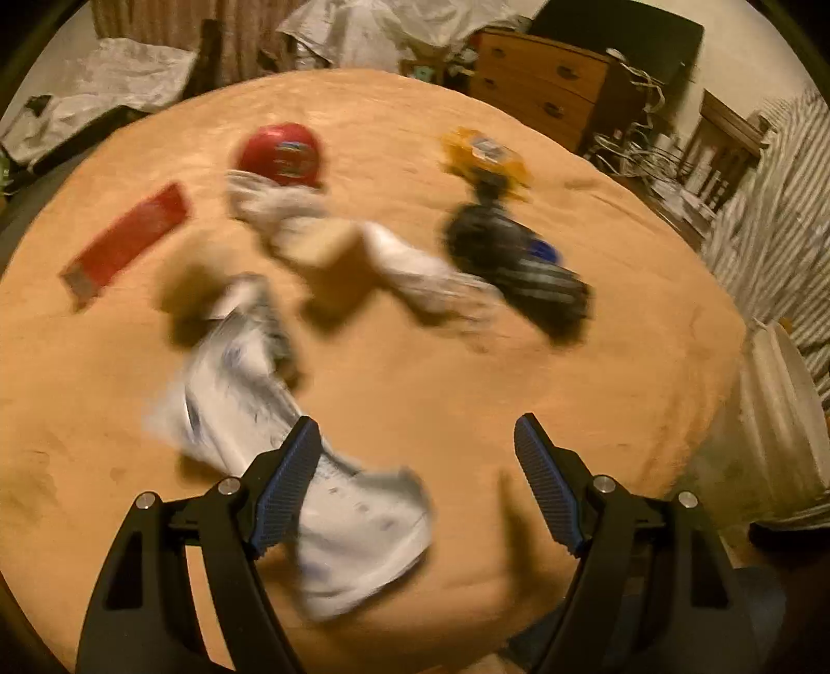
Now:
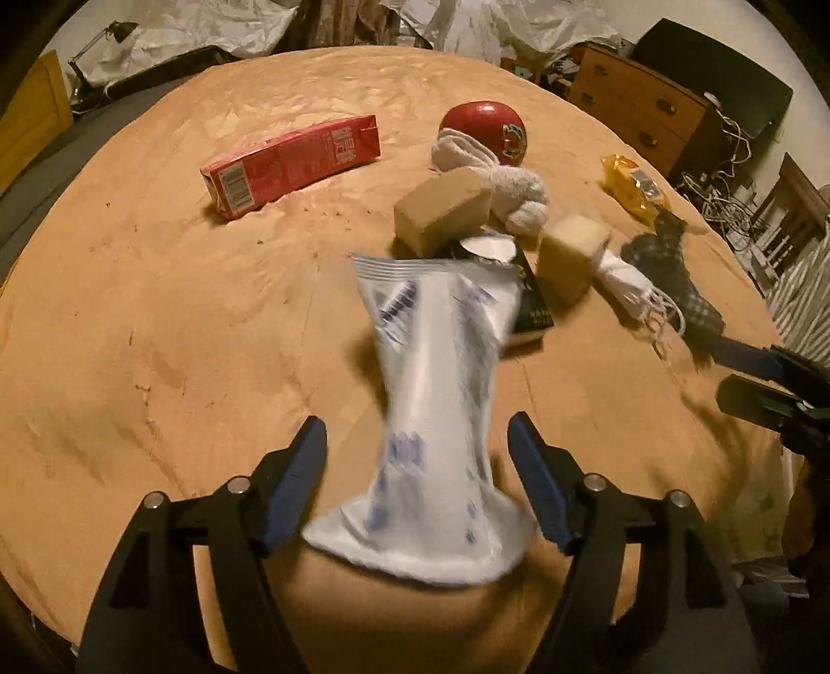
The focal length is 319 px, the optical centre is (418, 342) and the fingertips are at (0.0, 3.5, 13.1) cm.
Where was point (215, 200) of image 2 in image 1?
[69, 295]
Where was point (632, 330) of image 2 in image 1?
[432, 326]
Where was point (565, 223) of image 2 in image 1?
[314, 234]
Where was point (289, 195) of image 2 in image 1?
[117, 275]
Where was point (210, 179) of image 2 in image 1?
[62, 280]
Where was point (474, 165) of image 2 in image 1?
[246, 199]
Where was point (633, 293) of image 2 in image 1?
[411, 283]
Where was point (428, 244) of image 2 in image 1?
[177, 309]
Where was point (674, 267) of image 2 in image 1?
[491, 235]
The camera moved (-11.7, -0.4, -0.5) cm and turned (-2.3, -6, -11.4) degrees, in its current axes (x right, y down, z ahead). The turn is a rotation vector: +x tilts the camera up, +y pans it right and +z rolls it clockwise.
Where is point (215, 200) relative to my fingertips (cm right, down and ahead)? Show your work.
In image 1: (69, 295)
Lens distortion: too large to triangulate
Depth ≈ 16.8 cm
Right of the camera ≈ -13.9 cm
Down from the camera ≈ -9.6 cm
Offset = (right, down, depth) - fingertips = (-13.9, -9.6, 16.8) - (0.0, 3.5, 13.1) = (-13.9, -13.1, 3.7) cm
Would the fingertips close on that exact spot? no
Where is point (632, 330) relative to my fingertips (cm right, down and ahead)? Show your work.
In image 1: (432, 326)
Lens distortion: too large to triangulate
Depth ≈ 17.9 cm
Right of the camera ≈ 14.3 cm
Down from the camera ≈ -0.8 cm
Offset = (right, down, depth) - fingertips = (14.3, -0.8, 17.9) - (0.0, 3.5, 13.1) = (14.3, -4.3, 4.8) cm
Would the fingertips close on that exact spot? no
